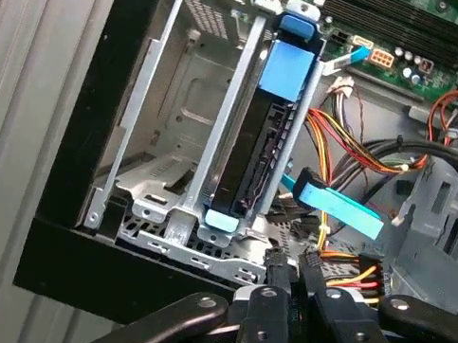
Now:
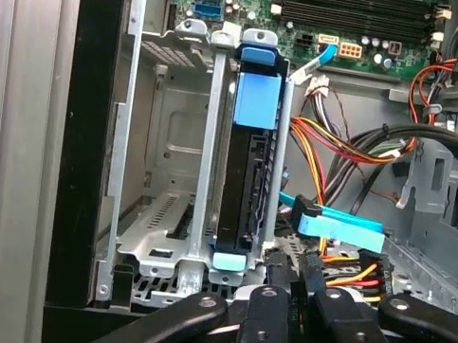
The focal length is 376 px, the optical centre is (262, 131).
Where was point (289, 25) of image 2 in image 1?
[328, 19]
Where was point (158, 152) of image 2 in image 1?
[172, 114]
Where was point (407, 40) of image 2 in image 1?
[439, 61]
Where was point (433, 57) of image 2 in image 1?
out of view
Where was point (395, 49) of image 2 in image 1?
[426, 68]
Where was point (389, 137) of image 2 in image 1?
[401, 150]
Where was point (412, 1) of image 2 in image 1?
[453, 24]
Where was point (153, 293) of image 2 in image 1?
[140, 232]
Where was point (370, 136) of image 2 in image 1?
[382, 145]
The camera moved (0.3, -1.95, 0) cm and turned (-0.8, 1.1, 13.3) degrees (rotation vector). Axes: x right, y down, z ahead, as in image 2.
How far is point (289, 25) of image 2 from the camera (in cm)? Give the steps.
Same point in image 1: (328, 19)
Lens distortion: small
With the camera's turn undone = (328, 19) rotated by (0.8, -1.1, -13.3) degrees = (293, 2)
Parallax in y = 2 - 25 = -23 px
Pixels from centre = 2 - 131 = -129 px
Depth = (focal length · move down - pixels from centre · move ahead) / parallax = (376 · (-1.95) - (-129) · 0) / (-23) = (-733.2 - 0) / (-23) = -733.2 / (-23) = 31.9 cm
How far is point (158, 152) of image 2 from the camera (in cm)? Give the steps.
Same point in image 1: (172, 114)
Lens distortion: small
With the camera's turn undone = (172, 114) rotated by (0.8, -1.1, -13.3) degrees = (162, 131)
Parallax in y = 131 - 152 = -21 px
Pixels from centre = 131 - 131 = 0 px
Depth = (focal length · move down - pixels from centre · move ahead) / parallax = (376 · (-1.95) - 0 · 0) / (-21) = (-733.2 - 0) / (-21) = -733.2 / (-21) = 34.9 cm
